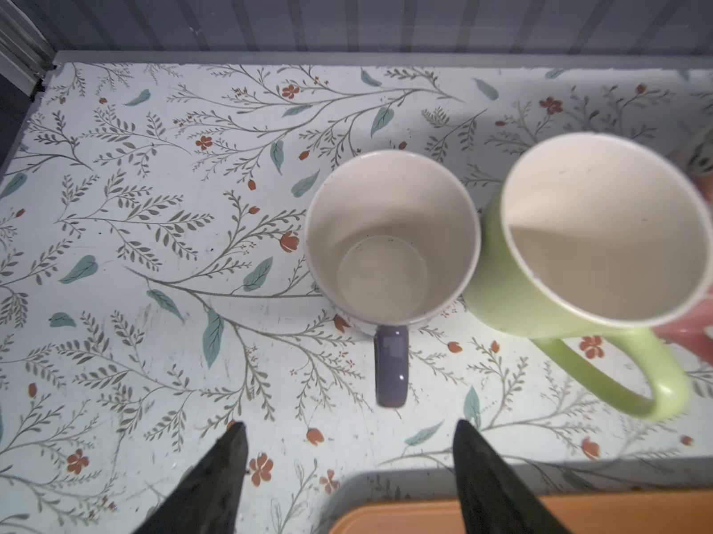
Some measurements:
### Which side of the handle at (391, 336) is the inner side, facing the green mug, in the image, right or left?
right

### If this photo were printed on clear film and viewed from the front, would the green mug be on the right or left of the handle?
right

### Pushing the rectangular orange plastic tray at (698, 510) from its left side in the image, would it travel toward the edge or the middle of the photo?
the edge

